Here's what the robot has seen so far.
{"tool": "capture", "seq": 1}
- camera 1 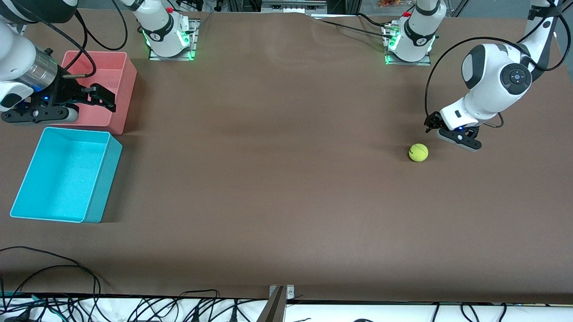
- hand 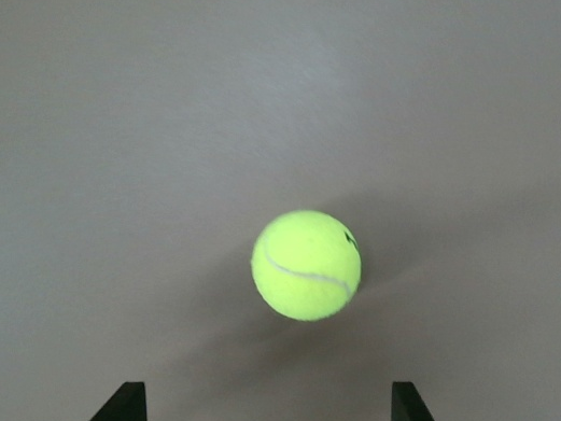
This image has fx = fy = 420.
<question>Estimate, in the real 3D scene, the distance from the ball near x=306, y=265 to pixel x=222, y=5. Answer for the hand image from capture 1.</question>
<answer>6.2 inches</answer>
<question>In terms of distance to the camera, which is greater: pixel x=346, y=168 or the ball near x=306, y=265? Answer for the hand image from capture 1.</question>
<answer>pixel x=346, y=168</answer>
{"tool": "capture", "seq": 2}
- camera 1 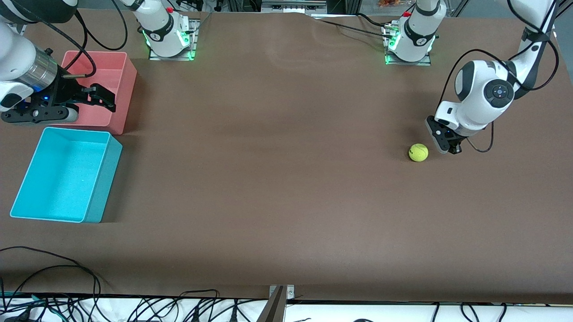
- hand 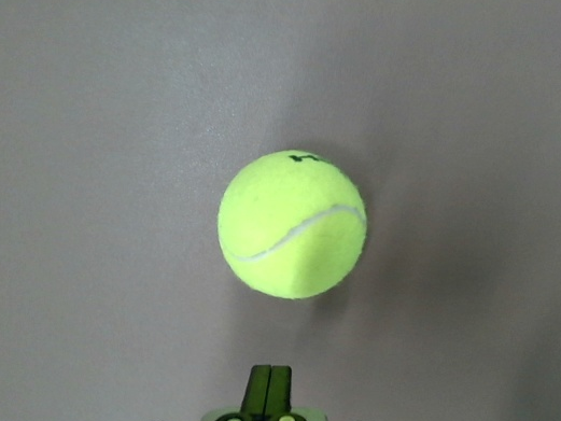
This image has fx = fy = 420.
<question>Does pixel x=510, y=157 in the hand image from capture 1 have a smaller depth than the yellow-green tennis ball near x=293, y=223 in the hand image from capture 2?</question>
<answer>no</answer>
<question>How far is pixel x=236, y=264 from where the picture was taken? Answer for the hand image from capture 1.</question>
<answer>10.3 inches</answer>
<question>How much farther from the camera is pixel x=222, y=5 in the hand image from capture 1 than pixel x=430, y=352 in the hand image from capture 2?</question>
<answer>1.5 inches</answer>
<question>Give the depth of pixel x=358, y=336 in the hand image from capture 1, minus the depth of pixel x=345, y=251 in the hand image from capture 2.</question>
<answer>4.4 inches</answer>
